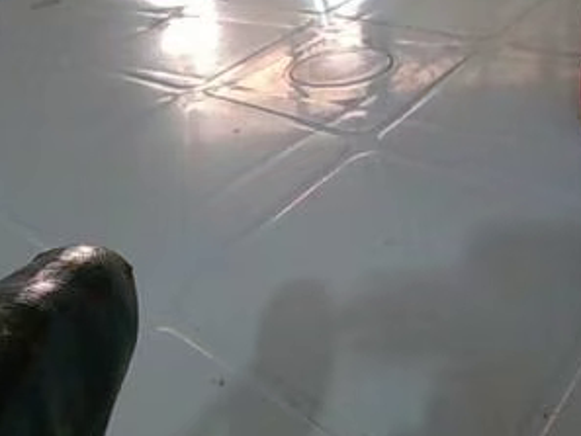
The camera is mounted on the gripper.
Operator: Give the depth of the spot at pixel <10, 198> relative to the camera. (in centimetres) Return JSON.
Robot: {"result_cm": 32.3}
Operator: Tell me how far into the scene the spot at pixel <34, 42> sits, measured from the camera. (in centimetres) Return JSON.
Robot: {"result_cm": 52.8}
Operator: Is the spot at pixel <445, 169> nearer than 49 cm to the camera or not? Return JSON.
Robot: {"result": true}
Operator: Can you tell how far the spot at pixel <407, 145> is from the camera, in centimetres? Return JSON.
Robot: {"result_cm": 29.9}
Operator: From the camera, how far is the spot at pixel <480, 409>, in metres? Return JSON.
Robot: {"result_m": 0.178}
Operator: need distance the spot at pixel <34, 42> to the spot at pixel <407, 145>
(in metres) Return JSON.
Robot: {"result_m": 0.322}
